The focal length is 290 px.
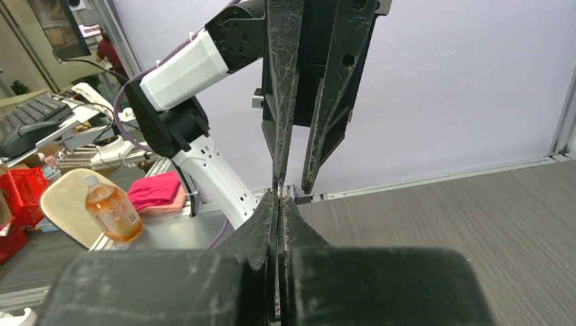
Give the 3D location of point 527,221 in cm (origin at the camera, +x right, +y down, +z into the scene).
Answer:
(49.5, 11.2, 59.2)

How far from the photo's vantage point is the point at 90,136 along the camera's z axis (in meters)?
0.691

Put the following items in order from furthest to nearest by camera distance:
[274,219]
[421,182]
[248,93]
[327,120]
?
1. [421,182]
2. [248,93]
3. [327,120]
4. [274,219]

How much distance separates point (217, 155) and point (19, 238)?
2770mm

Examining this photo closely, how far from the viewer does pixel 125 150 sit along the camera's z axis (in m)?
1.286

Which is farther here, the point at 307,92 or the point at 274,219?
the point at 307,92

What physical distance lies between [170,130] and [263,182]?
43.7 cm

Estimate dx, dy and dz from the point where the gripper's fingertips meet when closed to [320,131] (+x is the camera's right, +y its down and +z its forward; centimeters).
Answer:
(2.4, -3.8, 2.1)

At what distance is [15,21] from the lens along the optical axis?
12.540ft

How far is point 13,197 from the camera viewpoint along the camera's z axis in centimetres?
235.6

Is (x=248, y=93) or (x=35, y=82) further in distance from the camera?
(x=35, y=82)

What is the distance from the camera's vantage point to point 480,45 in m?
0.657

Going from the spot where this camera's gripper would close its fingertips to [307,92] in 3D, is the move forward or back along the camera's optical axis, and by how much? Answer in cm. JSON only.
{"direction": "forward", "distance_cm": 6.4}

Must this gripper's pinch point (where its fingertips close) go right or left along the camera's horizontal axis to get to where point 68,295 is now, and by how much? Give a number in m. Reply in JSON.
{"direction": "left", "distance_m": 0.021}

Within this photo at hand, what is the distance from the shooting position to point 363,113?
0.751 m

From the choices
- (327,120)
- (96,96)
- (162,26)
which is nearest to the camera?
(327,120)

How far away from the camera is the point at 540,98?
721mm

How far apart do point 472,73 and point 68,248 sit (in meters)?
2.693

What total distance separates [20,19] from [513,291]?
5.522 metres

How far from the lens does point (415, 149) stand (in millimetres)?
805

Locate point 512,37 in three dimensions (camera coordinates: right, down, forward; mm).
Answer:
(508, -289, 646)

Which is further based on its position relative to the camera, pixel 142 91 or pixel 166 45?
pixel 166 45

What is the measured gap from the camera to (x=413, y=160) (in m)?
0.826

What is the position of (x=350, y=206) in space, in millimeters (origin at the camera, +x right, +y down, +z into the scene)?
(168, 102, 744)

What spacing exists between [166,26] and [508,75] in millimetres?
792

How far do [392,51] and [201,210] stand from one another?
66.0cm

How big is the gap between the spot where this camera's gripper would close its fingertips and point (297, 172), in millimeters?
693
